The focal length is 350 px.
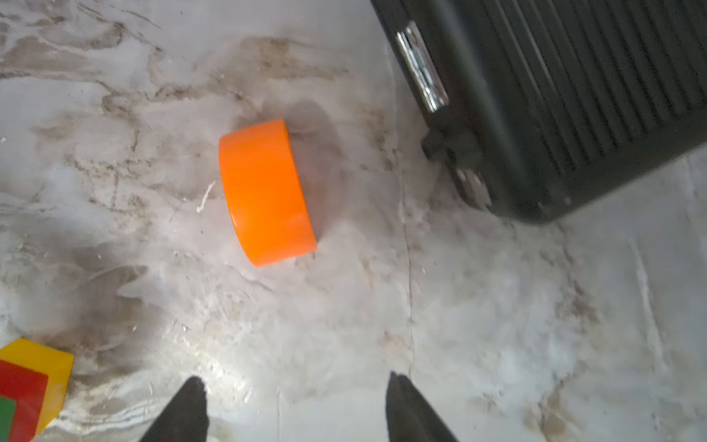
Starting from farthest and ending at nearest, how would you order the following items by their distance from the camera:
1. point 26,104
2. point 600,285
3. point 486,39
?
point 600,285
point 26,104
point 486,39

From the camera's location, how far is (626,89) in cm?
12.9

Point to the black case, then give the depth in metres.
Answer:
(591,20), 0.124 metres

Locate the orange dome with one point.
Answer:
(267, 192)

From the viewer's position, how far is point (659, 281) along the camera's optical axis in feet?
0.696

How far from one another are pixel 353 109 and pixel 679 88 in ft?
0.385

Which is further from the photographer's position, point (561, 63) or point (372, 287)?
point (372, 287)

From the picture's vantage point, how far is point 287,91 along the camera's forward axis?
173 mm

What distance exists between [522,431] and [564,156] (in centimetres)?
15.1

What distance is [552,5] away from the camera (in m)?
0.122

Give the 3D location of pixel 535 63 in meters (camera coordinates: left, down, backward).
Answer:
(-0.058, -0.049, -0.123)

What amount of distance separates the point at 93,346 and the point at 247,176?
13.0 centimetres

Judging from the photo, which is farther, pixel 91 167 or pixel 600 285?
pixel 600 285

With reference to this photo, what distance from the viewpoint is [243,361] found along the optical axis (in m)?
0.187

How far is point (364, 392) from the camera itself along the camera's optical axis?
19.8 cm

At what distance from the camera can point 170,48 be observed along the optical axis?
0.162 metres

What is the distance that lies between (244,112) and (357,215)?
7.7 cm

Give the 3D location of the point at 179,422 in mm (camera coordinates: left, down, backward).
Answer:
(38, 41, -74)

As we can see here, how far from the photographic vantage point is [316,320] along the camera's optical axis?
0.190m
